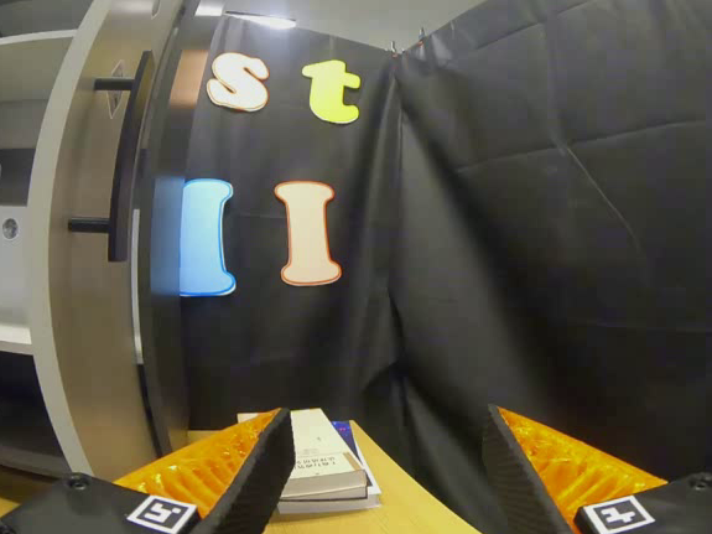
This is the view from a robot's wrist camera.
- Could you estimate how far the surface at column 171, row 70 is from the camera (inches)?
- It's about 14.4 in away.
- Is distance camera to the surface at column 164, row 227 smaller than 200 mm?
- no
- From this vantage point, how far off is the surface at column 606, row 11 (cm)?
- About 50.9 cm.
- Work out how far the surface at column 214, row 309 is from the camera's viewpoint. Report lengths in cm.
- Somewhere near 84.7 cm.
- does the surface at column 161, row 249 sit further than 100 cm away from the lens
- no
